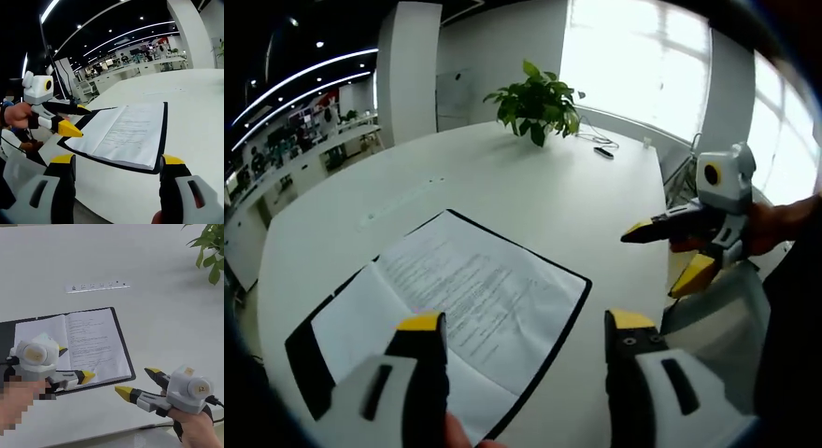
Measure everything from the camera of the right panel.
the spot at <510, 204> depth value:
0.434 m
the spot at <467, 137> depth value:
0.891 m
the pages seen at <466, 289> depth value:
0.248 m
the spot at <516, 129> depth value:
0.718 m
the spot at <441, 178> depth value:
0.515 m
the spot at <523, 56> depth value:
1.890 m
